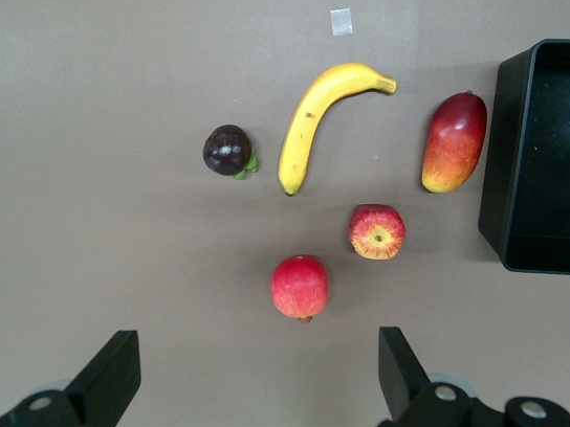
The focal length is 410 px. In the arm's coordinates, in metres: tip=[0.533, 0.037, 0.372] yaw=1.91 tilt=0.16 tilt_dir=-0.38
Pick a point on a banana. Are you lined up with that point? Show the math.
Banana: pixel (345, 80)
Going straight down, the gripper lands at: (308, 172)
Offset right in the image ≈ 0.045 m
Offset up in the image ≈ 0.116 m
Image right, in the arm's axes = (cos(yaw), sin(yaw)) = (cos(1.91), sin(1.91)) = (-0.333, 0.943)
Image up, in the arm's axes = (-sin(yaw), cos(yaw)) = (-0.943, -0.333)
Move = offset right · image right + offset up · image up = 0.045 · (-0.333, 0.943) + 0.116 · (-0.943, -0.333) = (-0.124, 0.004) m
Goal = tip + move = (0.533, 0.037) + (-0.124, 0.004) = (0.409, 0.041) m
Length of the move = √((-0.124)² + 0.004²) = 0.124 m
Lined up (within 0.02 m)? 0.124 ≥ 0.02, so no
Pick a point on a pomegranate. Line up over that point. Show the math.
Pomegranate: pixel (299, 285)
Going straight down, the gripper lands at: (308, 172)
Offset right in the image ≈ -0.010 m
Offset up in the image ≈ -0.128 m
Image right, in the arm's axes = (cos(yaw), sin(yaw)) = (cos(1.91), sin(1.91)) = (-0.333, 0.943)
Image up, in the arm's axes = (-sin(yaw), cos(yaw)) = (-0.943, -0.333)
Move = offset right · image right + offset up · image up = -0.010 · (-0.333, 0.943) + (-0.128) · (-0.943, -0.333) = (0.124, 0.033) m
Goal = tip + move = (0.533, 0.037) + (0.124, 0.033) = (0.657, 0.070) m
Length of the move = √(0.124² + 0.033²) = 0.128 m
Already lined up (within 0.02 m)? 0.128 ≥ 0.02, so no
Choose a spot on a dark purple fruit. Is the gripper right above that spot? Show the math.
Dark purple fruit: pixel (228, 154)
Going straight down, the gripper lands at: (308, 172)
Offset right in the image ≈ -0.091 m
Offset up in the image ≈ 0.032 m
Image right, in the arm's axes = (cos(yaw), sin(yaw)) = (cos(1.91), sin(1.91)) = (-0.333, 0.943)
Image up, in the arm's axes = (-sin(yaw), cos(yaw)) = (-0.943, -0.333)
Move = offset right · image right + offset up · image up = -0.091 · (-0.333, 0.943) + 0.032 · (-0.943, -0.333) = (0.000, -0.096) m
Goal = tip + move = (0.533, 0.037) + (0.000, -0.096) = (0.533, -0.059) m
Length of the move = √(0.000² + (-0.096)²) = 0.096 m
Lined up (within 0.02 m)? 0.096 ≥ 0.02, so no
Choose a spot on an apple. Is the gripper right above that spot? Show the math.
Apple: pixel (375, 224)
Going straight down, the gripper lands at: (308, 172)
Offset right in the image ≈ 0.080 m
Offset up in the image ≈ -0.049 m
Image right, in the arm's axes = (cos(yaw), sin(yaw)) = (cos(1.91), sin(1.91)) = (-0.333, 0.943)
Image up, in the arm's axes = (-sin(yaw), cos(yaw)) = (-0.943, -0.333)
Move = offset right · image right + offset up · image up = 0.080 · (-0.333, 0.943) + (-0.049) · (-0.943, -0.333) = (0.020, 0.092) m
Goal = tip + move = (0.533, 0.037) + (0.020, 0.092) = (0.553, 0.129) m
Length of the move = √(0.020² + 0.092²) = 0.094 m
Lined up (within 0.02 m)? 0.094 ≥ 0.02, so no
